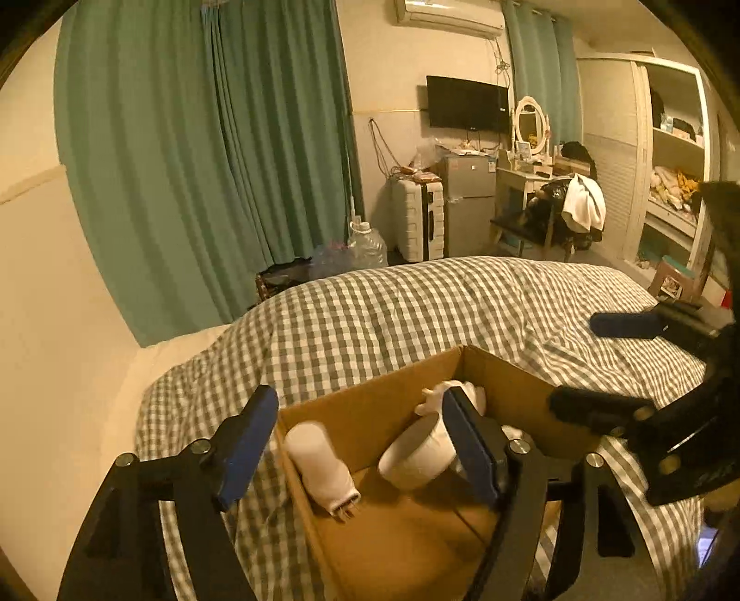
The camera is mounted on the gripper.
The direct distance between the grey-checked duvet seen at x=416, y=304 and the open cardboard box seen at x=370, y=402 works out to 19 centimetres.
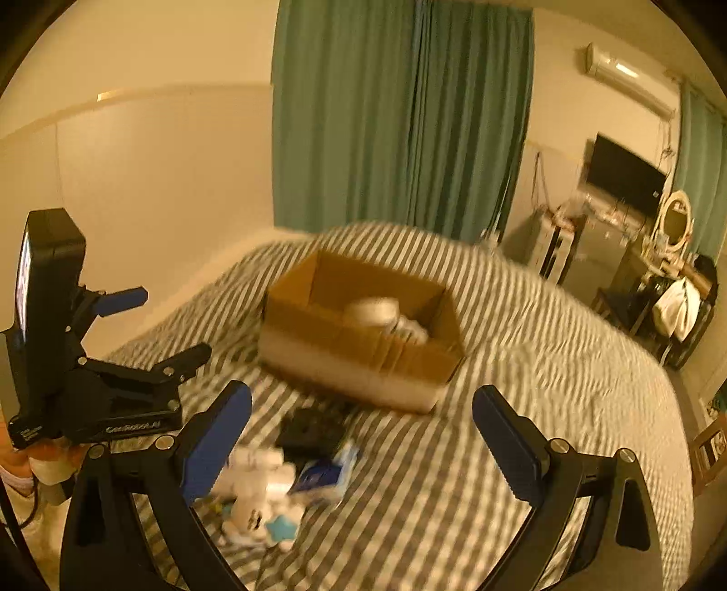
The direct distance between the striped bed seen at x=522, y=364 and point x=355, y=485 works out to 29 centimetres.
